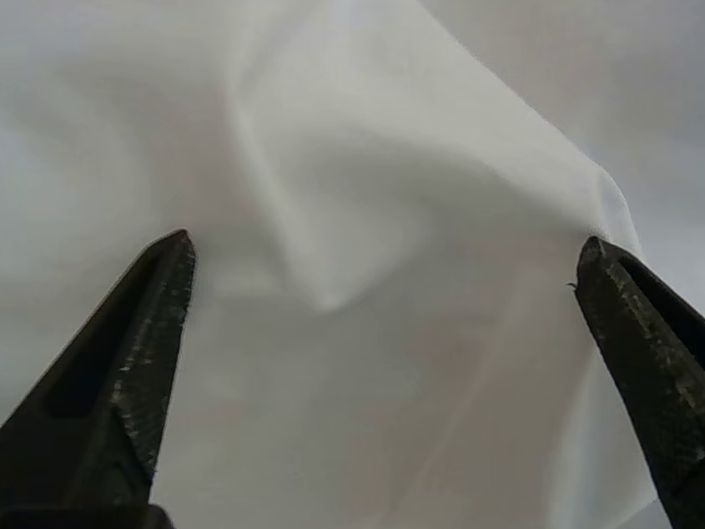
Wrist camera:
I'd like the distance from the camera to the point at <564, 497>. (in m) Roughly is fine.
0.13 m
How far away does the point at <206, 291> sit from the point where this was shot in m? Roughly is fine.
0.13 m
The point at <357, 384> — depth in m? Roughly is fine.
0.14 m
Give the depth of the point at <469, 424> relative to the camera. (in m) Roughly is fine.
0.14 m
